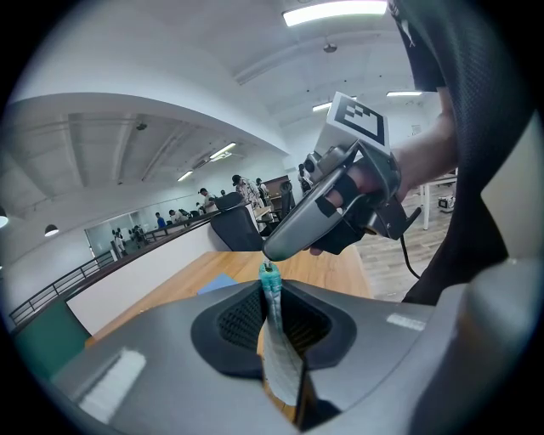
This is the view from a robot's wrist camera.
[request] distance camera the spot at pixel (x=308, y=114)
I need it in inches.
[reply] 137.8 in
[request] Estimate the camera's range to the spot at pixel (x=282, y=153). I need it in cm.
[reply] 388.0 cm
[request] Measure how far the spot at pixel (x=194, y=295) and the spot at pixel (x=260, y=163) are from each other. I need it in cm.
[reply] 478.4 cm
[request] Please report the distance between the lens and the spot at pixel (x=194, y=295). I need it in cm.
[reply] 45.8 cm
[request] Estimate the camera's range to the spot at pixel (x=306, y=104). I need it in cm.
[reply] 300.9 cm
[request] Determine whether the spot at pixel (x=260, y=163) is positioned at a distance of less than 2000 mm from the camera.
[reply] no
